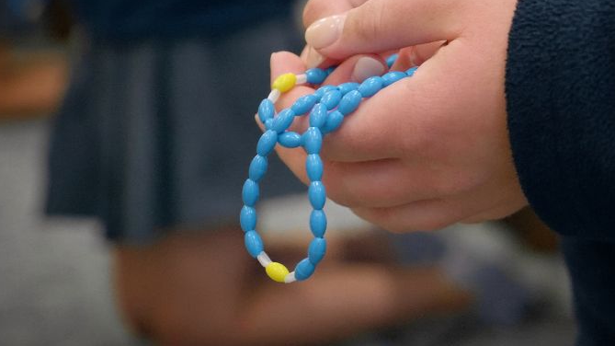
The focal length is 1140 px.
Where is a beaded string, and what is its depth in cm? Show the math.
Pixel: (313, 138)
Edges: (266, 272), (333, 68)
Size in pixels = √((333 − 266)² + (272 − 68)²) = 215 px
Actual size ≈ 10.1 cm
Depth = focal length × actual size ÷ size in pixels = 1140 × 10.1 ÷ 215 = 53.6 cm
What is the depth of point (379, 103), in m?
0.52
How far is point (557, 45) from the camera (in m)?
0.48
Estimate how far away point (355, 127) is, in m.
0.52
